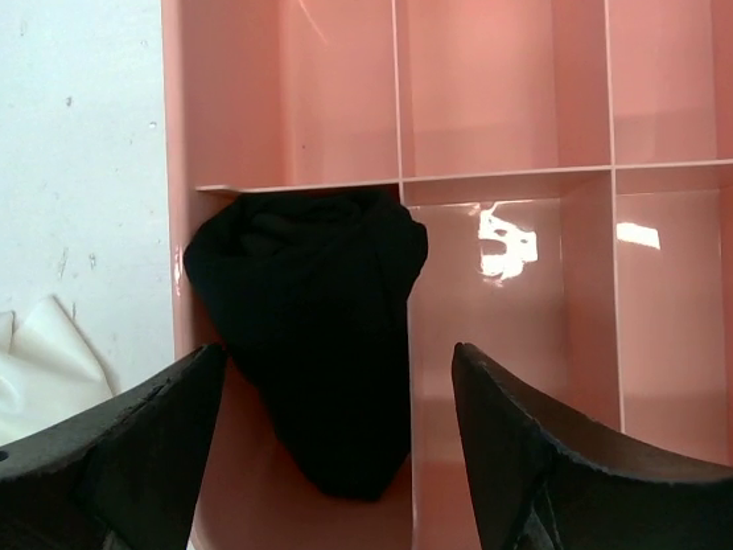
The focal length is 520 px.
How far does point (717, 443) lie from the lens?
19.9 centimetres

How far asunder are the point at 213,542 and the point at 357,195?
0.353 feet

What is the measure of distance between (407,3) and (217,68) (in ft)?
0.306

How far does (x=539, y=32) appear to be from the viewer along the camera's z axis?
0.205 m

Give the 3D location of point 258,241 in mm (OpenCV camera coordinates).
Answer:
(-30, -10, 145)

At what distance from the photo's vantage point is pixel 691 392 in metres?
0.199

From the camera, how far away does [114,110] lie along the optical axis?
23.6 centimetres

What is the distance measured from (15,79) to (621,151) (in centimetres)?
27.7

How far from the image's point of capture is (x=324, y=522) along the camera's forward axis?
0.571ft

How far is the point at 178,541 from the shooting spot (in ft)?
0.370

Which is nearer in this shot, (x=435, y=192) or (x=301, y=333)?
(x=301, y=333)

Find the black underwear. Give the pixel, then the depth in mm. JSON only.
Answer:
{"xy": [314, 327], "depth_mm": 144}

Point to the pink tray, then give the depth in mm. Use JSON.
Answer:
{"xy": [181, 142], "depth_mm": 146}

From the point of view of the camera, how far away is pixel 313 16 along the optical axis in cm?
21.9

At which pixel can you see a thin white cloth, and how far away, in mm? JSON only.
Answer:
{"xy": [16, 366], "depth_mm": 234}

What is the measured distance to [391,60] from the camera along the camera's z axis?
0.214m

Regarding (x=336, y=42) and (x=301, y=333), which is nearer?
(x=301, y=333)

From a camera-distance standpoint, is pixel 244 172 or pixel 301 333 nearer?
pixel 301 333

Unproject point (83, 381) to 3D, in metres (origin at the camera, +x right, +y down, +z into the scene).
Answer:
(-0.130, 0.049, 0.236)

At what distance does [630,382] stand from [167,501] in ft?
0.574
